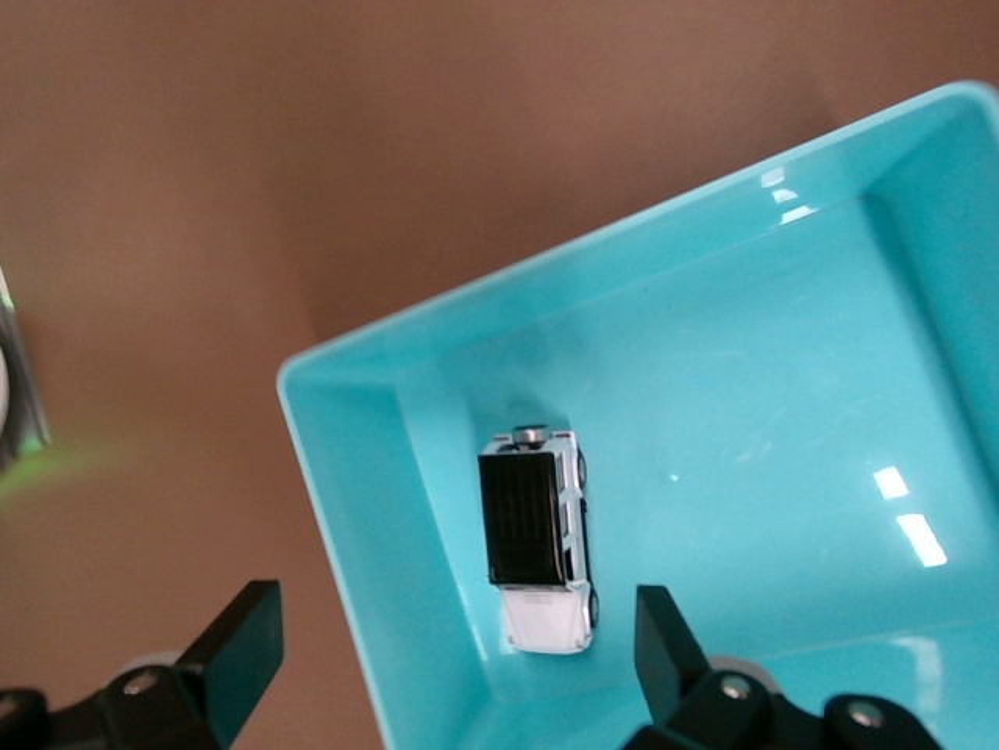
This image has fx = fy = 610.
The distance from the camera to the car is 323 mm.
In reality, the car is 58 mm wide.
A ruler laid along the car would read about 134 mm.
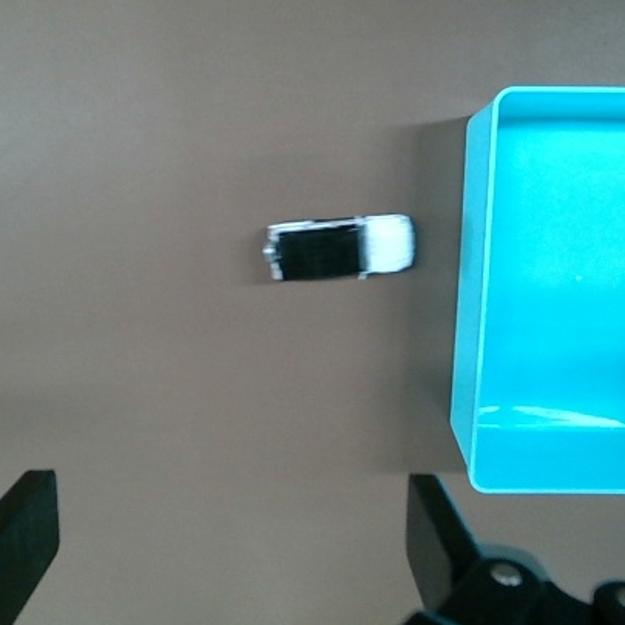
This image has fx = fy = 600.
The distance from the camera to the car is 525 mm.
